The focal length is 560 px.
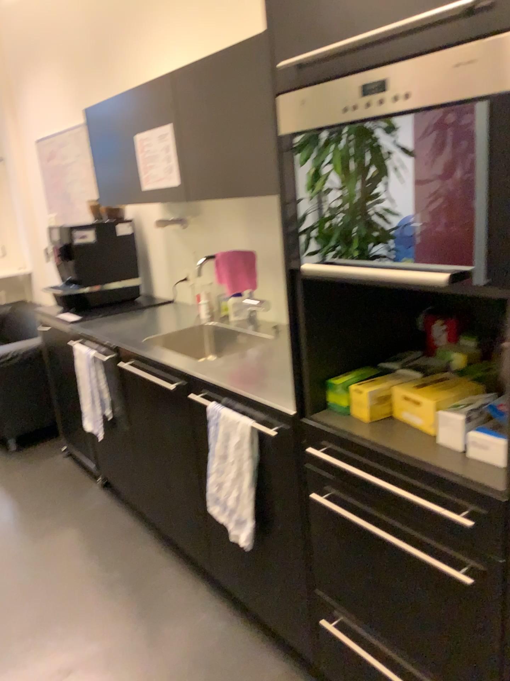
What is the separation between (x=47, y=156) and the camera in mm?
4121

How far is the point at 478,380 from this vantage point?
4.18 ft

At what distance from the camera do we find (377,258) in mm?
1120

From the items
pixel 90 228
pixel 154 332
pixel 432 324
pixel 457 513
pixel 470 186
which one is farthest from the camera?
pixel 90 228

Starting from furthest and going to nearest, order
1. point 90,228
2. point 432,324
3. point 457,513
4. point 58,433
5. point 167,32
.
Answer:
point 58,433, point 90,228, point 167,32, point 432,324, point 457,513

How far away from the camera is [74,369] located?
2648mm

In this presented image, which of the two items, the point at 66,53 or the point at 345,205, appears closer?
the point at 345,205

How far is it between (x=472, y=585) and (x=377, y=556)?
0.91 feet

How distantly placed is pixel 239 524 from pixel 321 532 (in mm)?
382

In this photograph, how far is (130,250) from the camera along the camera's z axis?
307 cm

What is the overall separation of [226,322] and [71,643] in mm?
1377

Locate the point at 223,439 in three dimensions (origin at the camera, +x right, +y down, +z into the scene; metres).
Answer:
(-0.09, 0.32, 1.72)

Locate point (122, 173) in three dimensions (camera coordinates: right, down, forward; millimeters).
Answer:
(-583, -708, 2496)

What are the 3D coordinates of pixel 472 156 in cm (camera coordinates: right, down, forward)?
(36, -29, 92)

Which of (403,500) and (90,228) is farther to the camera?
(90,228)

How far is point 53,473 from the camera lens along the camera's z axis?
3.13m

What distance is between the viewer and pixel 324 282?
136cm

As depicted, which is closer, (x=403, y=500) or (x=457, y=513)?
(x=457, y=513)

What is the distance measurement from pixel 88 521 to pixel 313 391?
67.1 inches

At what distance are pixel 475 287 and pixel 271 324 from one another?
1.39 metres

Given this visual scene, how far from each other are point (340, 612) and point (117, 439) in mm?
1484

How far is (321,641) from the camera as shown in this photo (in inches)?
68.3

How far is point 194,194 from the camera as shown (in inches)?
80.9
